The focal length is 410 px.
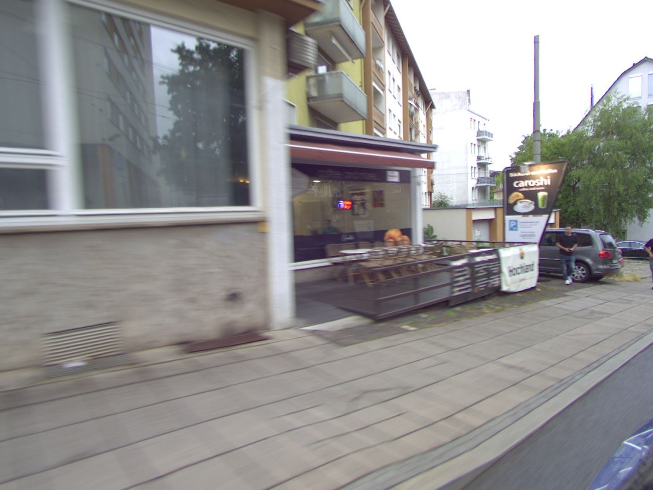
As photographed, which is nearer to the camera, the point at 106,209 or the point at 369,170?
the point at 106,209

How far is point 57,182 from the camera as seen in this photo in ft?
13.5

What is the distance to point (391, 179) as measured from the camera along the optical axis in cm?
1160

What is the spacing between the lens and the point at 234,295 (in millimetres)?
5211

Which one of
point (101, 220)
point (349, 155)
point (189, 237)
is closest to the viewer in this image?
point (101, 220)

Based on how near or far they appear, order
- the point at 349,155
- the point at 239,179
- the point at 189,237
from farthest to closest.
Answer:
1. the point at 349,155
2. the point at 239,179
3. the point at 189,237

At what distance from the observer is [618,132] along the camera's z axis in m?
34.1

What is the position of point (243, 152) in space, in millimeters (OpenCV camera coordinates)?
(-1240, -1327, 6044)

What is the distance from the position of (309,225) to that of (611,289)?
9508 mm

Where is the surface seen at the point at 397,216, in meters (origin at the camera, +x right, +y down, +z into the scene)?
(2.21, -0.86, 12.81)

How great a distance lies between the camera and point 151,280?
463cm

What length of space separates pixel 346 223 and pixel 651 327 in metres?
9.03

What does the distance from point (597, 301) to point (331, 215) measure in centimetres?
843

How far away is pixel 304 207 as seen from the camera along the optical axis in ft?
50.7

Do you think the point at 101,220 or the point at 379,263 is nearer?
the point at 101,220

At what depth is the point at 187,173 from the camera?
5.34 m

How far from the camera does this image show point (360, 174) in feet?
35.2

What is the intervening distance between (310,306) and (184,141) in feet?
11.3

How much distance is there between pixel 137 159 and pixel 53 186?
1.11 metres

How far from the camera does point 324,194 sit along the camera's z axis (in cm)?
1530

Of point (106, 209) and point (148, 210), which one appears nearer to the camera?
point (106, 209)

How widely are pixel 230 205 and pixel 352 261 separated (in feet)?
13.7

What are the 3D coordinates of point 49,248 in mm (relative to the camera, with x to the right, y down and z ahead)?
(-2759, 36, 3954)
